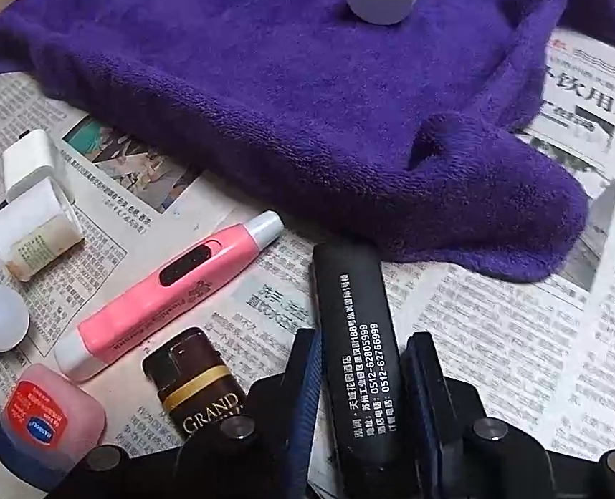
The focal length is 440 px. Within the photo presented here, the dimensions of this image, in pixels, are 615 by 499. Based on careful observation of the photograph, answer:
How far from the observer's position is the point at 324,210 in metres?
0.136

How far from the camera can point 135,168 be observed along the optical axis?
17.7cm

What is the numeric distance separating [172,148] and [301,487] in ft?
0.446

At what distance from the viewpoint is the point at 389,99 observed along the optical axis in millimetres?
177

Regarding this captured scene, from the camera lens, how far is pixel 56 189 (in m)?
0.149

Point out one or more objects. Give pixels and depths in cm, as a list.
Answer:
- purple towel (284, 88): 18.7 cm
- black case (359, 353): 11.5 cm

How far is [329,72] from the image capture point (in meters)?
0.189

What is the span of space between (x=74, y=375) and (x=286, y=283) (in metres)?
0.077

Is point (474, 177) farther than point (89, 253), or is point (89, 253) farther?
point (89, 253)

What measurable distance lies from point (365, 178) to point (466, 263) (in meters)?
0.047

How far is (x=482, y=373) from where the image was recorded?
121mm

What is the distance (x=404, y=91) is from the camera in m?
0.179

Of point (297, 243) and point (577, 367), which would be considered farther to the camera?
point (297, 243)

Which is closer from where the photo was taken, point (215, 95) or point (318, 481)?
point (318, 481)

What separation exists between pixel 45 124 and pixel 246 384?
0.597ft

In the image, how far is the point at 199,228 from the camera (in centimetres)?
15.8

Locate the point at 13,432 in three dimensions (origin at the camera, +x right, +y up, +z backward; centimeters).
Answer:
(-9.2, -5.6, -10.5)

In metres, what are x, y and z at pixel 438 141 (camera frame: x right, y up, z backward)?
(0.035, 0.029, -0.113)
